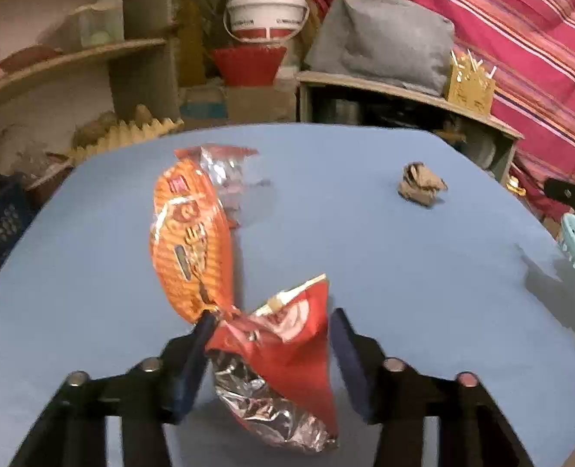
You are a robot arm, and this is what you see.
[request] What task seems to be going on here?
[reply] Clearing litter off a table
[request] What is the distance between the camera and the red wrapper at pixel (284, 358)? A rough figure will do.
[reply] 99 mm
[request] Looking at this photo, is the spot at (393, 109) or the spot at (199, 410) farther from where the picture was taken?
[reply] The spot at (393, 109)
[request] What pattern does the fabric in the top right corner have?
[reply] Stripes
[request] What's the depth to the spot at (219, 242)? A rough figure will do.
[reply] 178 mm
[request] Is the spot at (290, 85) nearer the camera than the spot at (233, 171) is?
[reply] Nope
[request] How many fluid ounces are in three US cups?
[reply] Three US cups hold 24 US fluid ounces.
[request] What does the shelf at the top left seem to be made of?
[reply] The shelf seems to be made of wood.
